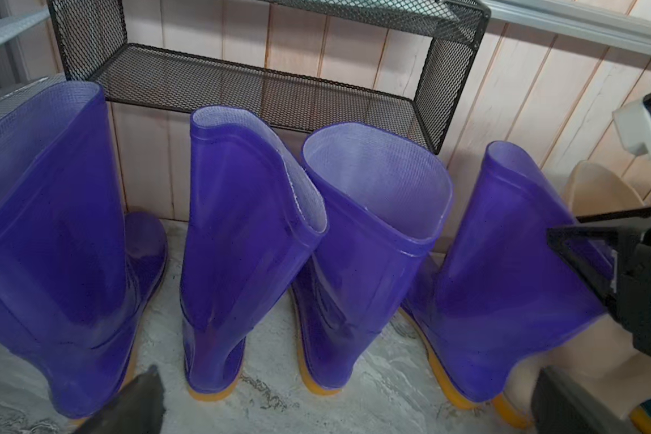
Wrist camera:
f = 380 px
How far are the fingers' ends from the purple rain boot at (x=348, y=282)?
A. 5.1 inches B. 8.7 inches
B. 8.7 inches

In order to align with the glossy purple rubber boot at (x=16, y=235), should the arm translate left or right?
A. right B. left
B. left

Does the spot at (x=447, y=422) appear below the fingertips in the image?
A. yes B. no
A. yes

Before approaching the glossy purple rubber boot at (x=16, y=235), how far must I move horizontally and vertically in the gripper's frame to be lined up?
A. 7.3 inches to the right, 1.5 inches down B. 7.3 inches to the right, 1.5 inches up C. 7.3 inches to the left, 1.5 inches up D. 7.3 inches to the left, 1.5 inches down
D. 7.3 inches to the left, 1.5 inches down

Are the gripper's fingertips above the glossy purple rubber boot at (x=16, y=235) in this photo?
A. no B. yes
A. no

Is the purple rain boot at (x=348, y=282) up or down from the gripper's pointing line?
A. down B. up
A. down

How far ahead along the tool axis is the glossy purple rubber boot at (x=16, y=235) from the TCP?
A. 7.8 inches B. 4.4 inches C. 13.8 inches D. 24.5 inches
B. 4.4 inches

